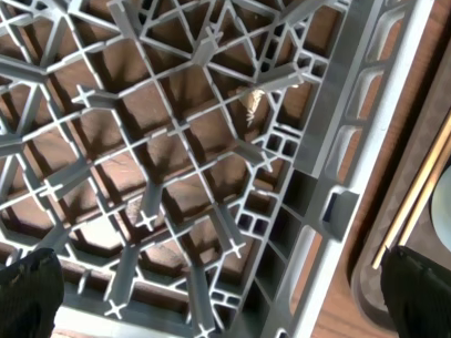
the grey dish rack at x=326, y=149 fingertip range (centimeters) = 17.6
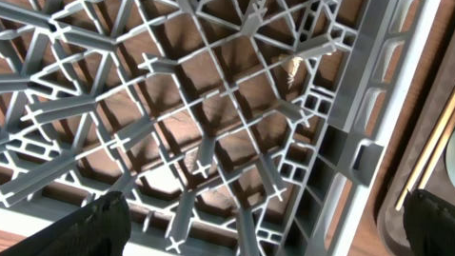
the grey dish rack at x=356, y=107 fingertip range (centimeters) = 17.6
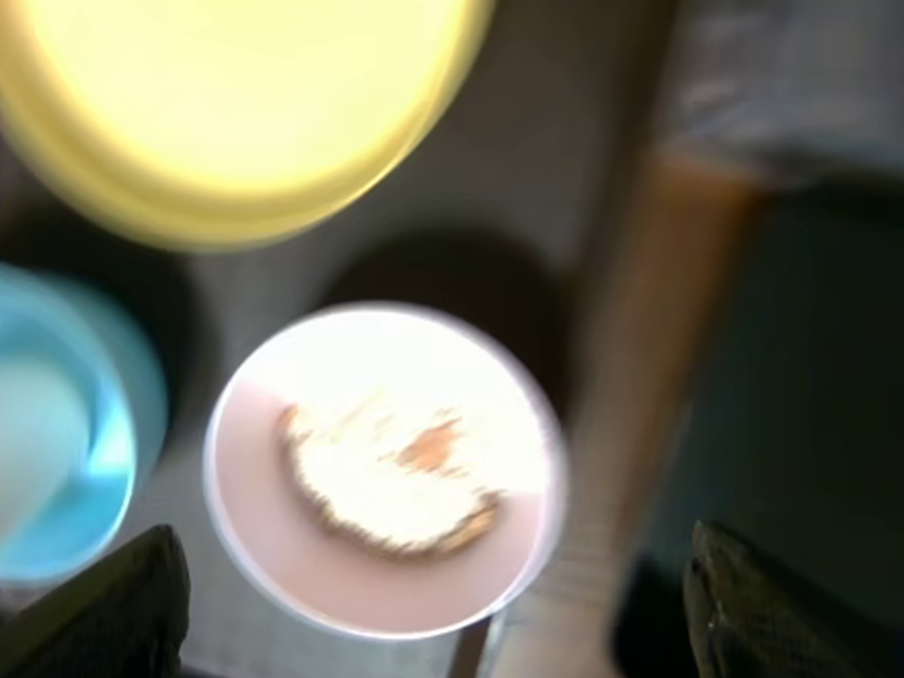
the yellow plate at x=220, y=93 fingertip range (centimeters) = 20.6
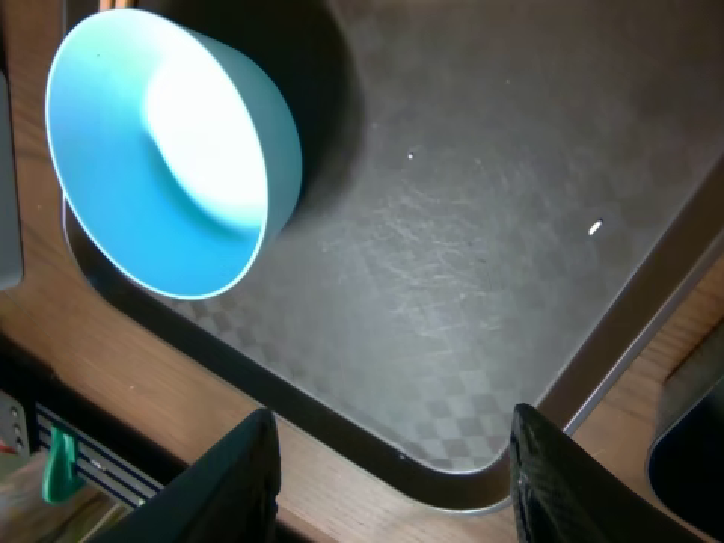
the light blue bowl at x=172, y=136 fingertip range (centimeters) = 21.7
